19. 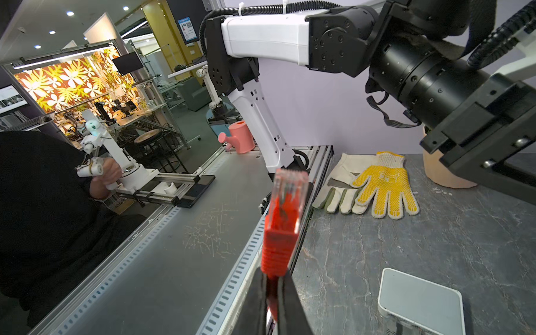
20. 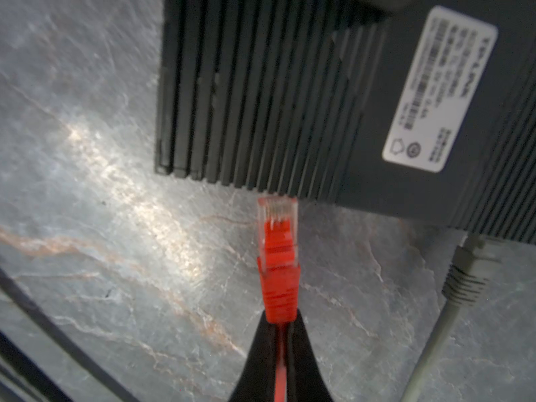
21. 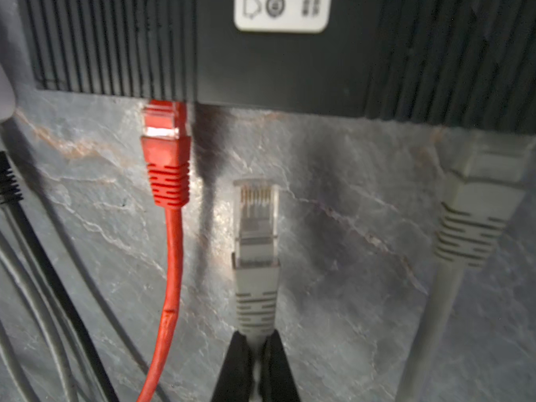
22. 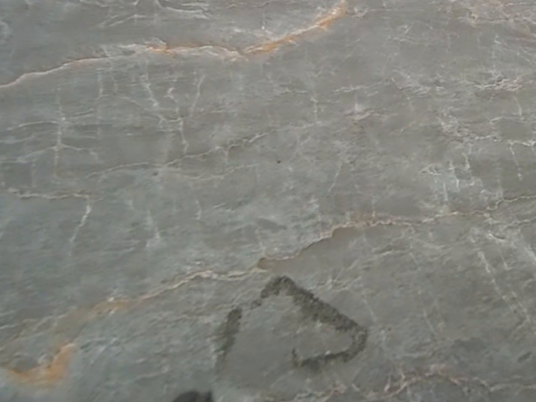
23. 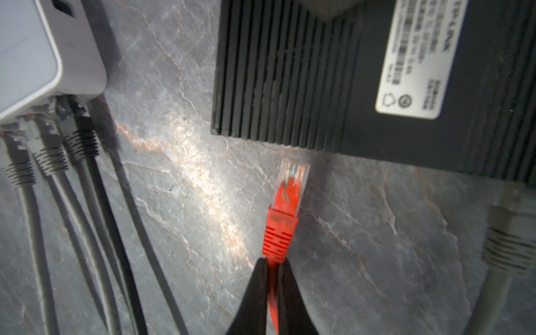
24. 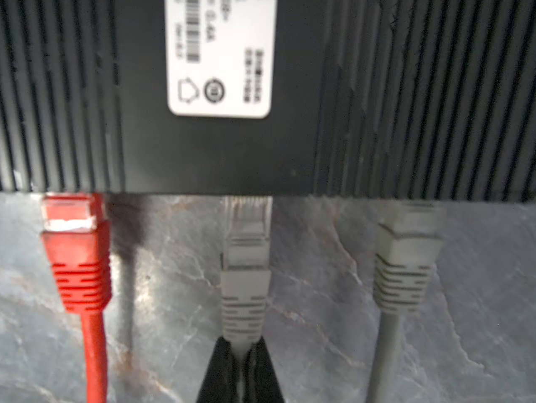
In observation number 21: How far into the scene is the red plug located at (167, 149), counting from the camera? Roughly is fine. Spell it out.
Eight centimetres
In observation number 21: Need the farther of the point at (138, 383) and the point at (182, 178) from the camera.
The point at (138, 383)
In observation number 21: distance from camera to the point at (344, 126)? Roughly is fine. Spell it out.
Eight centimetres
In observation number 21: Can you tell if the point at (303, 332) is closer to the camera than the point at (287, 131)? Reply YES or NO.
NO
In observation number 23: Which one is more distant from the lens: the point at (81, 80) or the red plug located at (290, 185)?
The point at (81, 80)
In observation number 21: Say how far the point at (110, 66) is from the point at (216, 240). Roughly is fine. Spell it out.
Seven centimetres
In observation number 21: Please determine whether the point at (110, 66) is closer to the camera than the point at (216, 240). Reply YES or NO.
YES
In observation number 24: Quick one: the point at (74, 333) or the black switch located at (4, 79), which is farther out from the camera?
The point at (74, 333)
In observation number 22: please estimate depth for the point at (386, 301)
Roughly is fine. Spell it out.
Twenty-one centimetres
